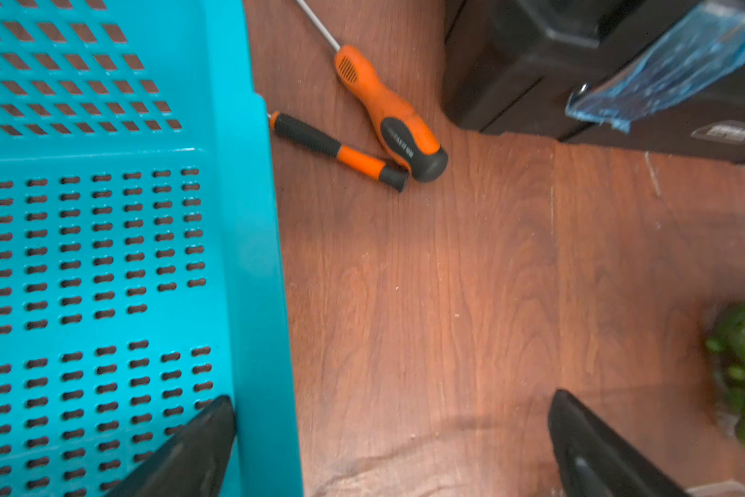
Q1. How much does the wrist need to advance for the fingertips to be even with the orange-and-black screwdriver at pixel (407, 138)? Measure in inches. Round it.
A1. Approximately 5 inches.

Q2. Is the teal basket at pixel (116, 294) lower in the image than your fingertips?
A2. No.

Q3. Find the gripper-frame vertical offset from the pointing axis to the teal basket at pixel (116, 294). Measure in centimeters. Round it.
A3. The up/down move of the end effector in its own frame that lines it up with the teal basket at pixel (116, 294) is 2 centimeters down.

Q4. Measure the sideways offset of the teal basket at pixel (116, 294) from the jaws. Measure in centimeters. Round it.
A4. Should be 15 centimeters to the left.

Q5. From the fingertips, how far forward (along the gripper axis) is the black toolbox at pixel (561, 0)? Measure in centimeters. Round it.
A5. 9 centimeters more.

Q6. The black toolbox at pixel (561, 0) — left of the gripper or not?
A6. no

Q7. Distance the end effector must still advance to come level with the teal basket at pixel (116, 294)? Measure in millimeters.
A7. 73 millimeters ahead.

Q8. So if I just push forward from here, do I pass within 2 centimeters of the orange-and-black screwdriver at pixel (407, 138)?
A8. no

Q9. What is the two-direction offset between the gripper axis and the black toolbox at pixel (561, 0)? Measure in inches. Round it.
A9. Move 3 inches to the right and 4 inches up.

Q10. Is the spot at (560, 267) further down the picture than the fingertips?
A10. No.

